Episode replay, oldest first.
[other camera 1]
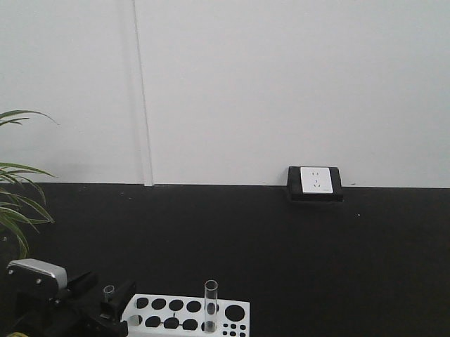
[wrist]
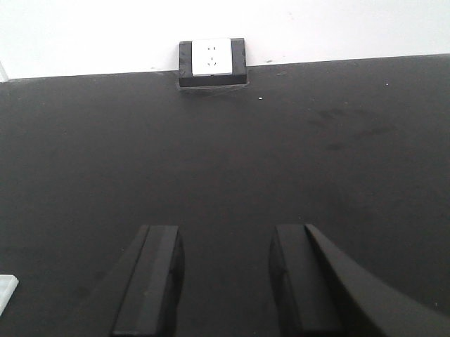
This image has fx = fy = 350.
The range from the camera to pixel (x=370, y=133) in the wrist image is 58.1 cm.
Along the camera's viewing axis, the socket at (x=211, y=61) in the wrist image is 74.1 cm out.
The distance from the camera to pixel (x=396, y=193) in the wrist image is 47.3 cm.
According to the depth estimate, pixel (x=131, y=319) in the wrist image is 7.3 cm from the camera.
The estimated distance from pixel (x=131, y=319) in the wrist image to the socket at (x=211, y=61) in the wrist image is 70.9 cm.
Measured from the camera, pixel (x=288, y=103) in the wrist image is 67.1 cm away.
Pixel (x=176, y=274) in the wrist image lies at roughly 10.1 cm from the camera.
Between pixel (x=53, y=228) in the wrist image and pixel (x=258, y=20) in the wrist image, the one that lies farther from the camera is pixel (x=258, y=20) in the wrist image.
